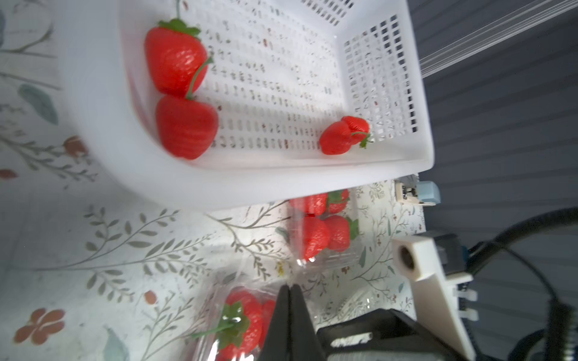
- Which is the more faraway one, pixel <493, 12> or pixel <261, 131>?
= pixel <493, 12>
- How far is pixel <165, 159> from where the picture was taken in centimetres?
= 6.3
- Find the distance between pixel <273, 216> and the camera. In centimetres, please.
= 21.5
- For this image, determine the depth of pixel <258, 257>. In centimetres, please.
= 19.7
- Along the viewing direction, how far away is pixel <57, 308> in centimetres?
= 11.1
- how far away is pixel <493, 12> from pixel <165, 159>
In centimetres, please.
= 75.6
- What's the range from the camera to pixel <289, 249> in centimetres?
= 22.3
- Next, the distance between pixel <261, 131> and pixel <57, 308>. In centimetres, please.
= 18.4
